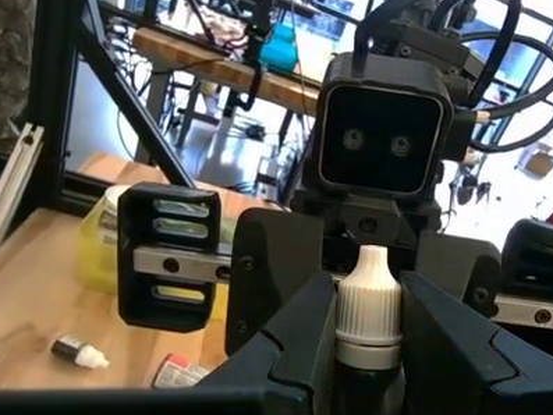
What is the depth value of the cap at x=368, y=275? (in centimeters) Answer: 9.3 cm.
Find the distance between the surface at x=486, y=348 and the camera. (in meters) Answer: It's roughly 0.064 m from the lens.
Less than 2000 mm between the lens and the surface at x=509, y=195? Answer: Nope
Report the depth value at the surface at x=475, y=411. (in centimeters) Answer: Approximately 5.9 cm.
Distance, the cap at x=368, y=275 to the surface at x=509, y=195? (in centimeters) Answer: About 441.0 cm, straight-line.
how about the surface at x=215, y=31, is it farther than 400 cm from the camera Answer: Nope
